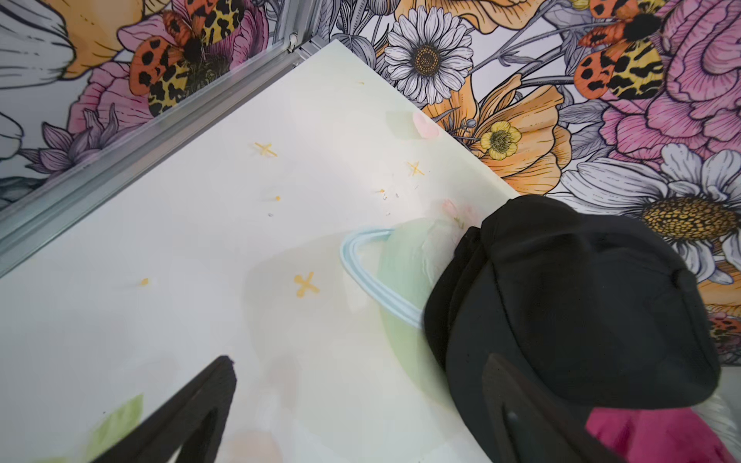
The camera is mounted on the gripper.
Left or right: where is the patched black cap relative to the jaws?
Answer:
right
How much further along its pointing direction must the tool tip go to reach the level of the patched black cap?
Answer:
about 99 mm
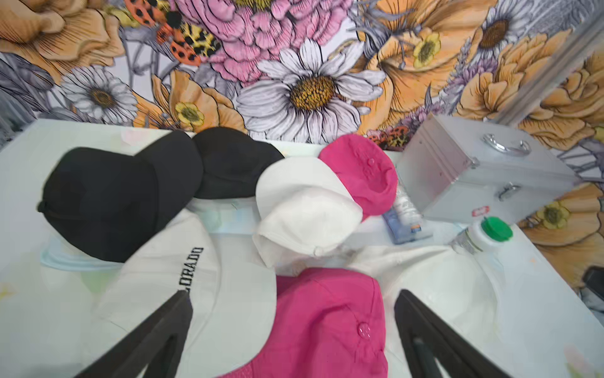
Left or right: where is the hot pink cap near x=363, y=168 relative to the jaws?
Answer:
right
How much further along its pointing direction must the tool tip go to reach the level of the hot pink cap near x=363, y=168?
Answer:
about 370 mm
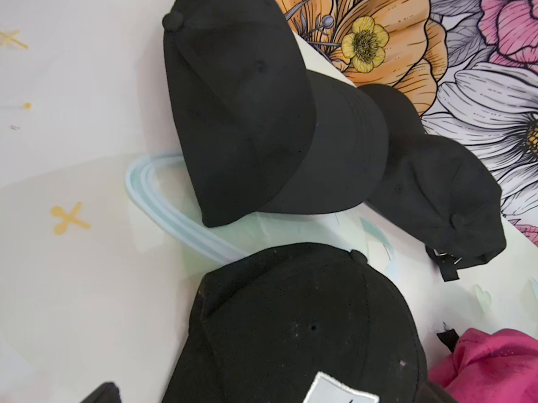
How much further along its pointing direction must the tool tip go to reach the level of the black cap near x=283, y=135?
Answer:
about 175 mm
